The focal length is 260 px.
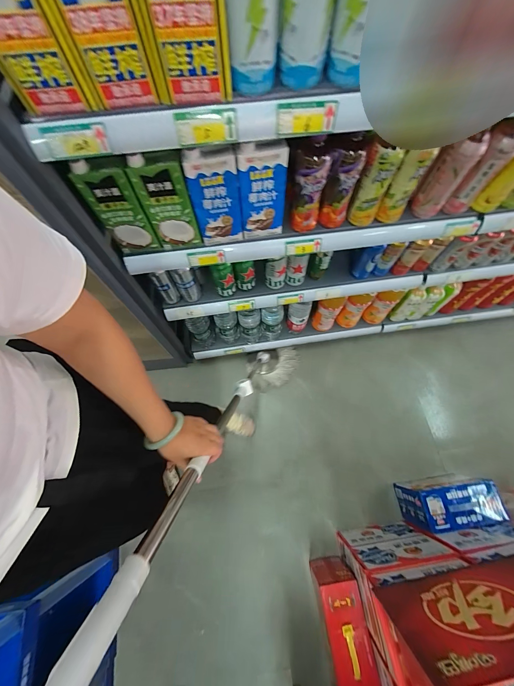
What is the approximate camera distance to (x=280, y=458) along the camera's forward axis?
3.851 feet

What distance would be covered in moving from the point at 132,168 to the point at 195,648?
5.199 feet

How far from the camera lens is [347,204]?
1.973ft

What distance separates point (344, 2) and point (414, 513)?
1328mm

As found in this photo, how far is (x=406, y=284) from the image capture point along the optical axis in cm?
89.9

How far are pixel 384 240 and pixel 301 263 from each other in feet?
0.731

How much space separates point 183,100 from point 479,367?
156.2 centimetres

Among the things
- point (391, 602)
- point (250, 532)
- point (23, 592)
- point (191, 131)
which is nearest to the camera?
point (191, 131)

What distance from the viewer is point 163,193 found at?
511mm

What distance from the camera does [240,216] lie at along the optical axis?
0.588 m

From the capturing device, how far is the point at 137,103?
1.227 ft

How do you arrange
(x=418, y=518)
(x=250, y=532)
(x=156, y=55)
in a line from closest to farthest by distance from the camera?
(x=156, y=55), (x=418, y=518), (x=250, y=532)

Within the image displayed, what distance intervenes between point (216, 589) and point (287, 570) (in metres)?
0.289

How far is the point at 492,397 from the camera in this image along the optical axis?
1.210 meters

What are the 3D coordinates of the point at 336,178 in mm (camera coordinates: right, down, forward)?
(162, -336, 530)

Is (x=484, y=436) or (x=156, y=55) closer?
(x=156, y=55)

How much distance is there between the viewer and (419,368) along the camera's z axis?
1.351 meters

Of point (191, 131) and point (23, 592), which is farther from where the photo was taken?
point (23, 592)

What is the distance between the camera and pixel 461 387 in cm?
128.2

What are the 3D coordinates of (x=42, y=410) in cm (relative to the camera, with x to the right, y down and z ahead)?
(-25.9, 8.1, 31.3)

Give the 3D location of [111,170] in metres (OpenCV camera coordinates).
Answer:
(-0.256, -0.303, 0.456)

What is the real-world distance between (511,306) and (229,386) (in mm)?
1367

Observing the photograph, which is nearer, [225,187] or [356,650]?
[225,187]
